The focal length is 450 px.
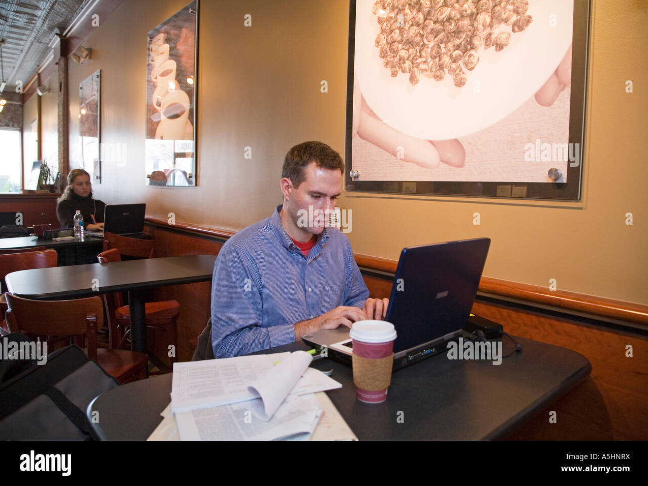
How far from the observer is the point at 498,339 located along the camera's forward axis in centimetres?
155

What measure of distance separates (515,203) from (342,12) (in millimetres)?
1452

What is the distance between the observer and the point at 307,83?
9.09ft

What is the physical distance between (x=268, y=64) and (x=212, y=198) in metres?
1.24

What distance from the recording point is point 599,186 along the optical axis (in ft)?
5.04

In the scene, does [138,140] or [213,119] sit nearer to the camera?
[213,119]

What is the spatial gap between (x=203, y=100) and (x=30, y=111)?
9.99 m

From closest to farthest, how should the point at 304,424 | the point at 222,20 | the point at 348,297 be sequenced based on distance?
1. the point at 304,424
2. the point at 348,297
3. the point at 222,20

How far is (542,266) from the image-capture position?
1.70m

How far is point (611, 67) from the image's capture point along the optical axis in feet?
4.91

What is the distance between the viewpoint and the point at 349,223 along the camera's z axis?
249 centimetres

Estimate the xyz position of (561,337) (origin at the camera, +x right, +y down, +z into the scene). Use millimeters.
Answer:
(853, 338, 1628)

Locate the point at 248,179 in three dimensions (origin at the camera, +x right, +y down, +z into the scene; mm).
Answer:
(-562, -469, 3372)

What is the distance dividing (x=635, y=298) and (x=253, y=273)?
4.20 ft

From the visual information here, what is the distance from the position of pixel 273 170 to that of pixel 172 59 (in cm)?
207

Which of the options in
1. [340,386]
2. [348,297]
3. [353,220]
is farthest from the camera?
[353,220]

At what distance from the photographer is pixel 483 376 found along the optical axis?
4.14 ft

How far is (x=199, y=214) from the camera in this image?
4037 millimetres

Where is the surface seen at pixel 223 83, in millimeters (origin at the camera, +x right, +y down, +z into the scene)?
(-795, -1269, 3613)

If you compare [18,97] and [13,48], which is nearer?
[13,48]

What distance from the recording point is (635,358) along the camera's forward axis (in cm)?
146

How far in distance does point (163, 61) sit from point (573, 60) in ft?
13.0
